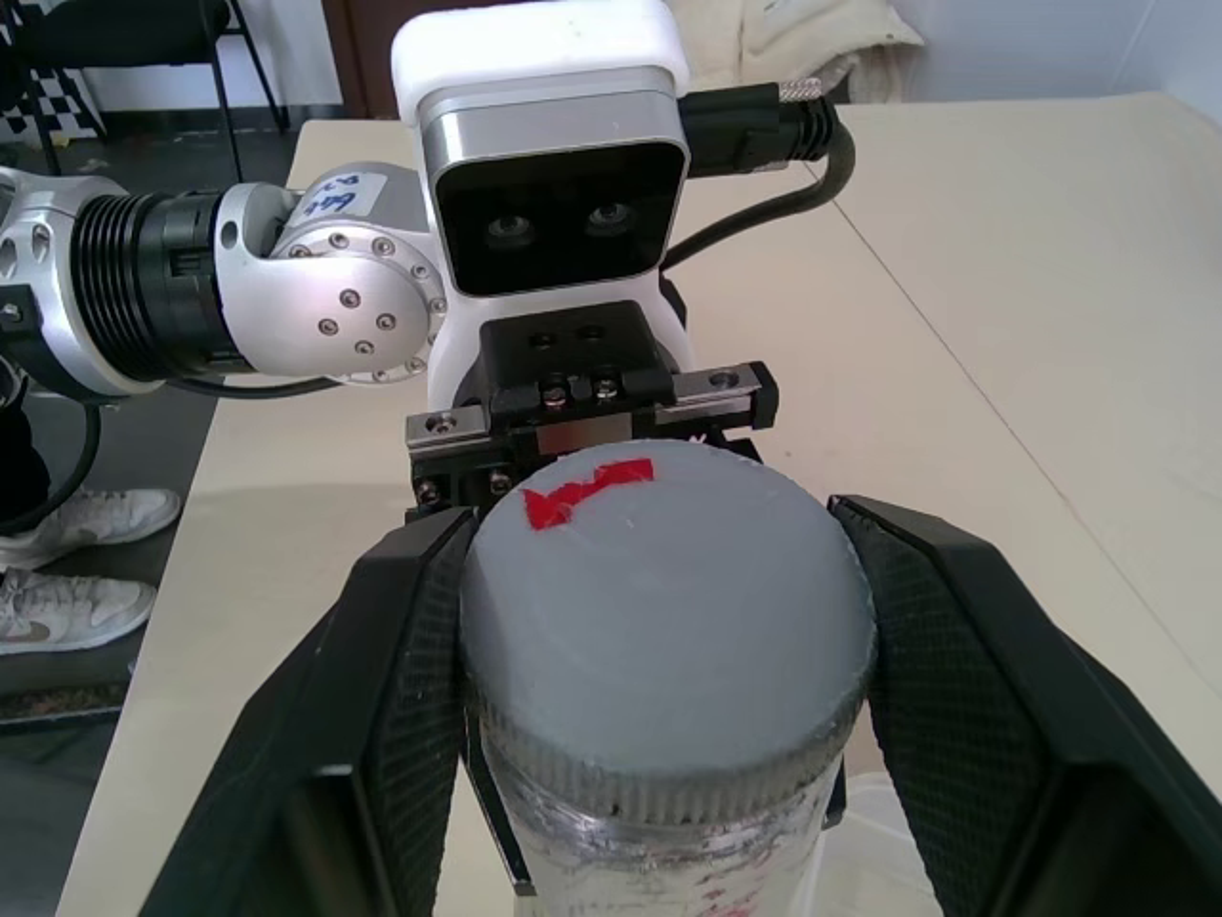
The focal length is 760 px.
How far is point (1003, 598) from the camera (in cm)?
7.0
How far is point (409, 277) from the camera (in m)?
0.207
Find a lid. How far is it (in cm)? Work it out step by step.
Position in the image: (661, 591)
Edges: (463, 632), (873, 632)
Apparent size = 873 - 463 = 410 px
True size ≈ 4.6 cm
Depth = focal length * true size / apparent size = 760 * 4.6 / 410 = 8.5 cm
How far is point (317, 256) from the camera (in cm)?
20.3
